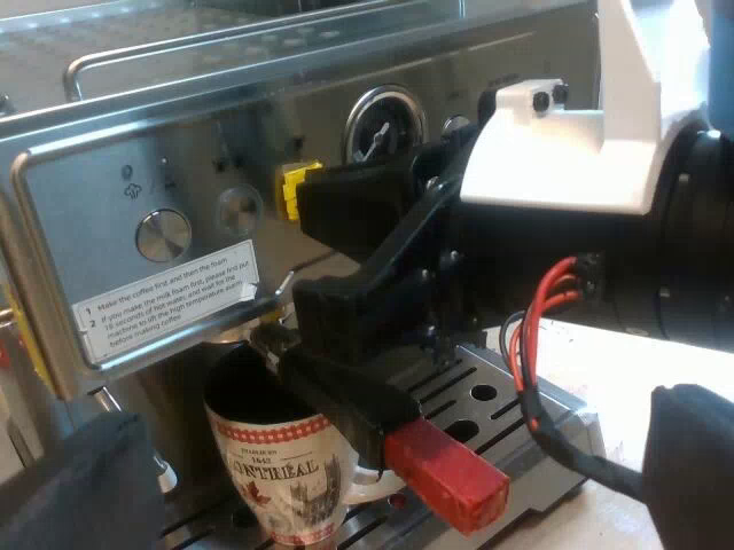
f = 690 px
Trading the positions of the red-ended holder handle and the white mug, which of them, the white mug or the red-ended holder handle, moves to the left? Format: JSON
Answer: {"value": "the red-ended holder handle"}
A point further along the ray from the white mug past the red-ended holder handle lies on which side of the red-ended holder handle, left or right? Format: JSON
Answer: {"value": "right"}
